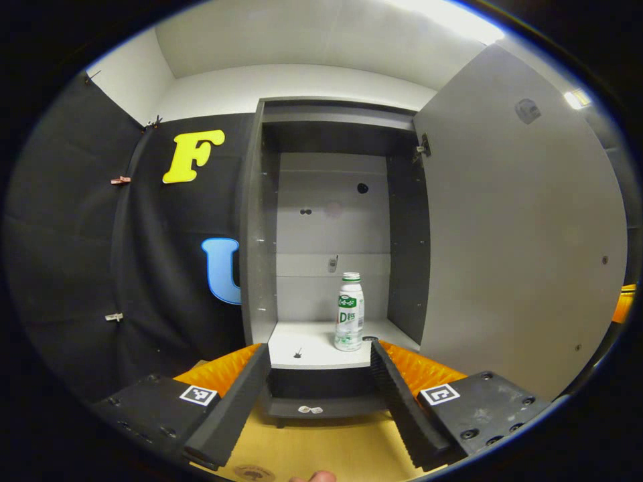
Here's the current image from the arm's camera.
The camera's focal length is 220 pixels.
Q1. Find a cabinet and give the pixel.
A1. (x=257, y=227)

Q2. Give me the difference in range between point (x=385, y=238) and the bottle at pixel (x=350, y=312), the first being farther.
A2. around 240 millimeters

